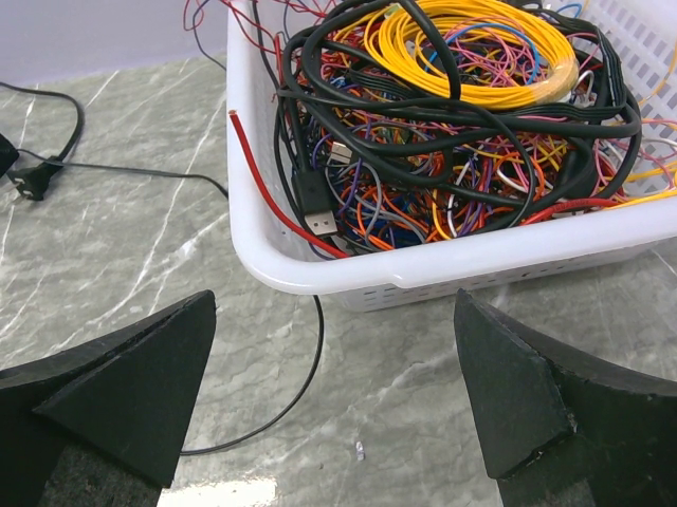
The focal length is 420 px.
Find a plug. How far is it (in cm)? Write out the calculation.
Pixel: (32, 180)
Edge pixels: (34, 167), (42, 200)
Size in the image = sqrt((42 - 34)^2 + (200 - 167)^2) = 34 px
True size: about 2.8 cm
Depth = focal length * true size / size in the image = 420 * 2.8 / 34 = 34.6 cm
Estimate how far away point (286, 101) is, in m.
0.26
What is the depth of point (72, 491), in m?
0.08
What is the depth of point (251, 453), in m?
0.22
